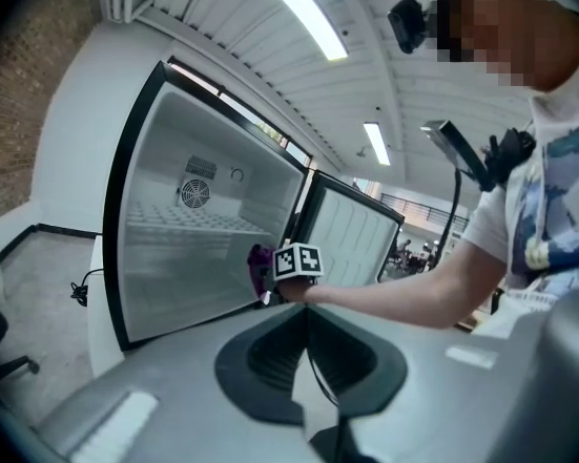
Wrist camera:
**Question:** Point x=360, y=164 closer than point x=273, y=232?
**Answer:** no

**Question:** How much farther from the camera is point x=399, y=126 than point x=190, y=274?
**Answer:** ~115.1 cm

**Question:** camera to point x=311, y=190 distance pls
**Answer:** ~40.4 cm

